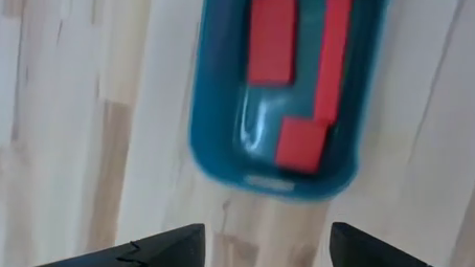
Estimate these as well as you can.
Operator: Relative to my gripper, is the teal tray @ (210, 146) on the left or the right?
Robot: left
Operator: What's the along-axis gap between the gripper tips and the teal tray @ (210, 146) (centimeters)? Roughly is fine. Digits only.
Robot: 13
